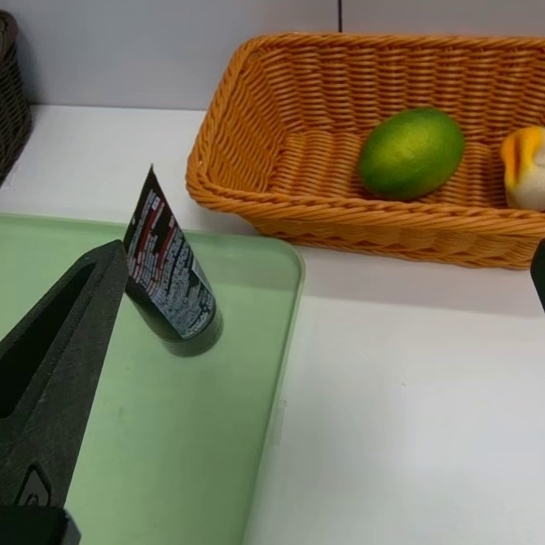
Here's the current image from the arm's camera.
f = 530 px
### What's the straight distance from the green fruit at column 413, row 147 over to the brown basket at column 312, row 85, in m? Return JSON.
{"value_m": 0.129}

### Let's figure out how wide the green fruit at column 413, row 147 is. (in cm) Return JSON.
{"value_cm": 8.1}

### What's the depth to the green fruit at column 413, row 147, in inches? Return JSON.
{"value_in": 15.1}

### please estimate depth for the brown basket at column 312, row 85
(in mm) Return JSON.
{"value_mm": 464}

